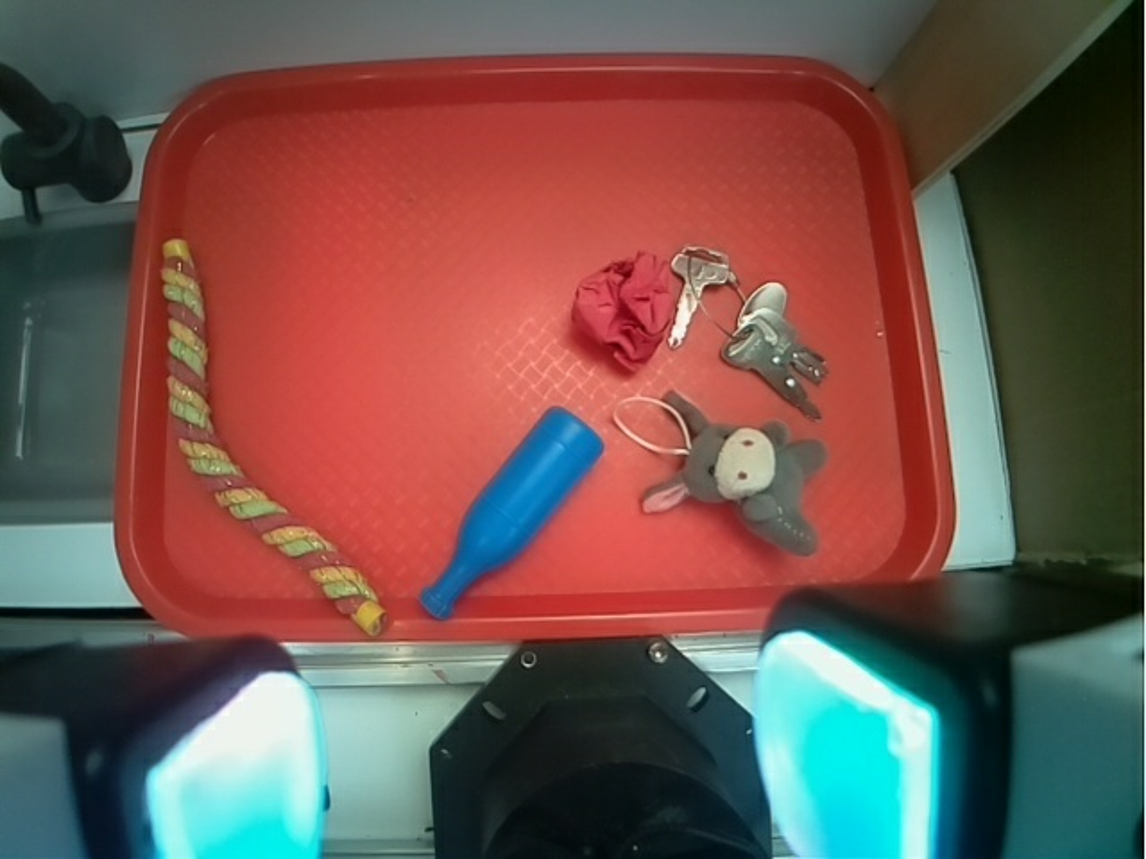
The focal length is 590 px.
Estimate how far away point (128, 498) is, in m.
0.270
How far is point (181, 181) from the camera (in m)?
0.297
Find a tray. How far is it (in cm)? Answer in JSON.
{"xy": [539, 127], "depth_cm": 30.5}
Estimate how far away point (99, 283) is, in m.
0.303
